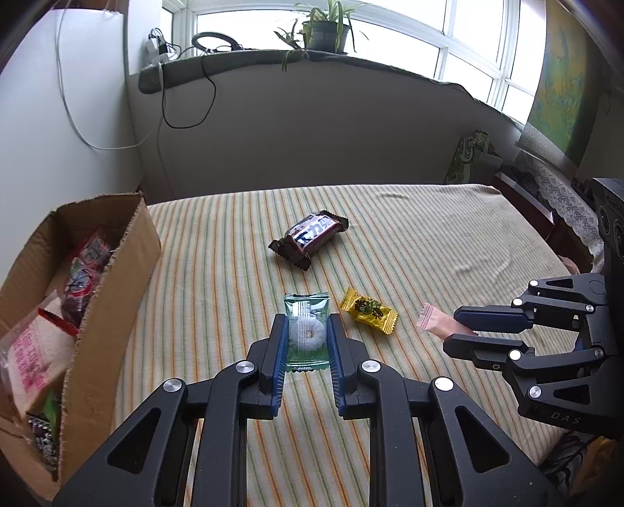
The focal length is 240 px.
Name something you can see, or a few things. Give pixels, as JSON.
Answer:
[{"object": "white ring sweet", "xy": [306, 332]}]

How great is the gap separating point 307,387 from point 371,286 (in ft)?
0.34

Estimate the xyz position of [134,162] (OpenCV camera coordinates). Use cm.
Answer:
(-46.4, -26.1, 48.1)

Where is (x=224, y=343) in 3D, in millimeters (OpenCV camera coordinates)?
(-59, 60, 156)

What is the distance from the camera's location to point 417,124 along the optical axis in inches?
25.04

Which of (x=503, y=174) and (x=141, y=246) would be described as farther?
(x=503, y=174)

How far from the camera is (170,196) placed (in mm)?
620

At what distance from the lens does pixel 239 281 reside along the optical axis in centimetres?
19.4

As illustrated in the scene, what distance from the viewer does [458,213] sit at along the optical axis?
29.6 centimetres

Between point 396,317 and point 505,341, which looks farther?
point 396,317

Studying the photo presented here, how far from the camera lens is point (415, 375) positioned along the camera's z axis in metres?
0.15

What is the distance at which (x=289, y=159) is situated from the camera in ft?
2.10

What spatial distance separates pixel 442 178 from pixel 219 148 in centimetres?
83.4

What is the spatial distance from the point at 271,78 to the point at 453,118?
632 mm

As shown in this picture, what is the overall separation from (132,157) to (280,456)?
0.69 m

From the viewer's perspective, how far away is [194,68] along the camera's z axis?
393 mm

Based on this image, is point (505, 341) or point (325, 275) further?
point (325, 275)

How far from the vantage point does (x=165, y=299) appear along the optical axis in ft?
0.57
